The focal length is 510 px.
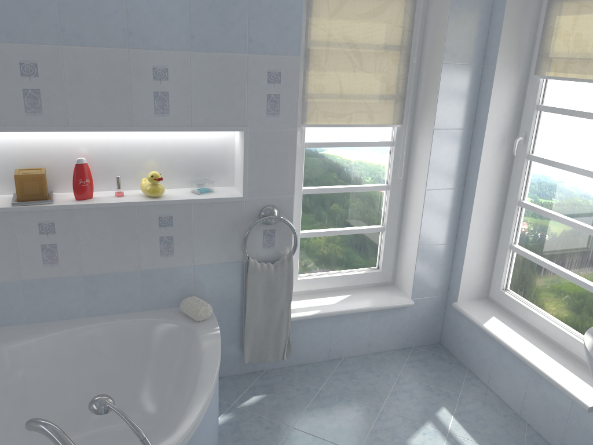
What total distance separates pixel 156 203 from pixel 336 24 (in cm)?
124

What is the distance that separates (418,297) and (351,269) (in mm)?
425

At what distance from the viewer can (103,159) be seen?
2412 mm

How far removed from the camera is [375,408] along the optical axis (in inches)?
102

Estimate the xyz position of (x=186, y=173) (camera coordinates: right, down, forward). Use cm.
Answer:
(-55, -24, 256)

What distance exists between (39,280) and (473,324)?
7.39 ft

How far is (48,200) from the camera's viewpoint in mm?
2231

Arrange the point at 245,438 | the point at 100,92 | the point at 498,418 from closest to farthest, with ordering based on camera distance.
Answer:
the point at 100,92 → the point at 245,438 → the point at 498,418

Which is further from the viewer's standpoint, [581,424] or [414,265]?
[414,265]

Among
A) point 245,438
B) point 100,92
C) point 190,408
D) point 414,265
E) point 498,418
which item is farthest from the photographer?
point 414,265

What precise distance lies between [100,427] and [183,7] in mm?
1876

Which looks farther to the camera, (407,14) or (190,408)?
(407,14)

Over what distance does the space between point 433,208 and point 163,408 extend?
1.75 m

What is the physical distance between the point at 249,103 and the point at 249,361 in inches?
52.7

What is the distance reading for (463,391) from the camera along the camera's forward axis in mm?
2760

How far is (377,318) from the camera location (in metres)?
2.99

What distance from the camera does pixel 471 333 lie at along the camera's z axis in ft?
9.56

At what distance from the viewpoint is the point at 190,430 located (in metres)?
1.76

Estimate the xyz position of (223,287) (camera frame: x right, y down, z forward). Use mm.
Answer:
(-370, 331, 2611)

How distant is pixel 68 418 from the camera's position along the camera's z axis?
2274 millimetres

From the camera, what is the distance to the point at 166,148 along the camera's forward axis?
2488mm

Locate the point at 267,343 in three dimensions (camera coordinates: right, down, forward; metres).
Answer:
(-0.15, 0.64, 2.72)

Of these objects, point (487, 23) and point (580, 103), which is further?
point (487, 23)
